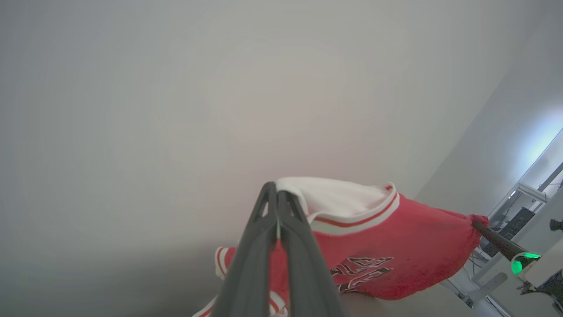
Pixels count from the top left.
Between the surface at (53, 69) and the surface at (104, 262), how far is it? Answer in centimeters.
Straight-line distance, the surface at (104, 262) to the surface at (53, 69): 28.1cm.
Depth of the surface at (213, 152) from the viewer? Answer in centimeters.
The camera depth at the surface at (213, 152) is 30.4cm.
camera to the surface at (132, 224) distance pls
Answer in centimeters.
From the viewpoint of this photo, the surface at (132, 224) is 31.0cm away.
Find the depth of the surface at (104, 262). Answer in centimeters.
In camera coordinates, the surface at (104, 262) has a depth of 32.2cm.
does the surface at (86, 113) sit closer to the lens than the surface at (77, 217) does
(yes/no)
yes
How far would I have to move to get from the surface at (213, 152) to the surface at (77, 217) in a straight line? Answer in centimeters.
The actual distance between the surface at (213, 152) and the surface at (77, 217) is close to 20.4cm.
